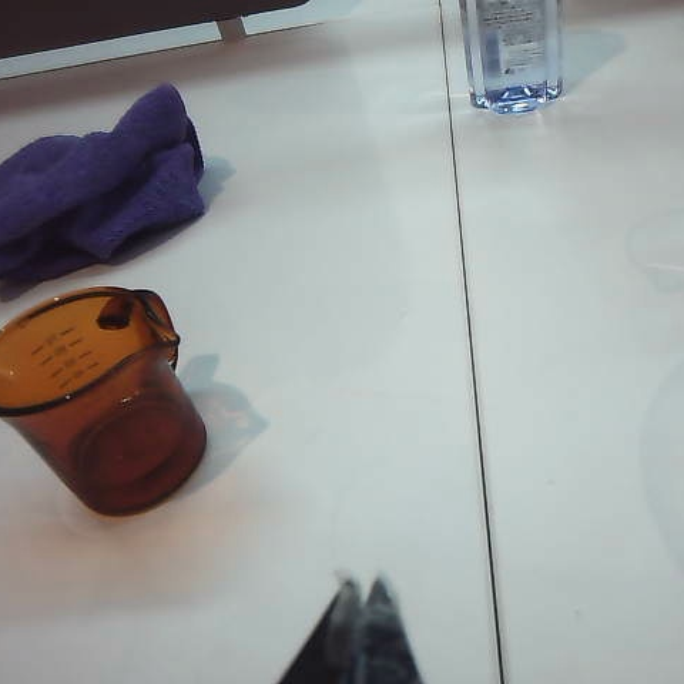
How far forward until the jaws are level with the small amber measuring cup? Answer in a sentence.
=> Along the tool axis, the small amber measuring cup sits beyond the tool tip by 5.2 in.
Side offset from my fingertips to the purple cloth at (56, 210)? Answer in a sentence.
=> The side offset from the fingertips to the purple cloth works out to 7.4 in to the left.
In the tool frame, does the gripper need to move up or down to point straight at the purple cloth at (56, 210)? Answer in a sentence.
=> In gripper coordinates, the vertical direction toward the purple cloth at (56, 210) is down.
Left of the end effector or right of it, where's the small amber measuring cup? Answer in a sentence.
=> Horizontally, the small amber measuring cup is offset from the gripper to the left.
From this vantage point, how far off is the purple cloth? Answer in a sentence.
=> Along the camera's viewing axis, the purple cloth is 13.3 in out.
